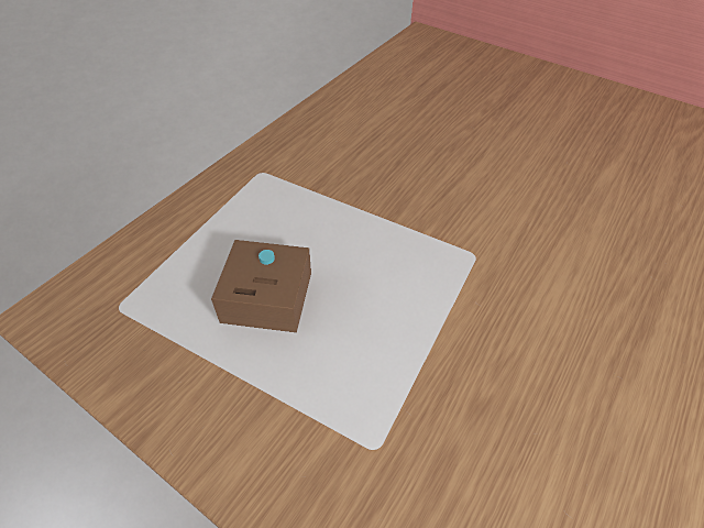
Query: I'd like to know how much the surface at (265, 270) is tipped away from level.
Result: Approximately 1°.
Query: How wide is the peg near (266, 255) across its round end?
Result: Approximately 1.9 centimetres.
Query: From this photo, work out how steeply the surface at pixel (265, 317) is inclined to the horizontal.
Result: Approximately 90°.
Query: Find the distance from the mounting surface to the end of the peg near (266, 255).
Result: Approximately 0.7 centimetres.
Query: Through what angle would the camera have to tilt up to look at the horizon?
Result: Approximately 50°.
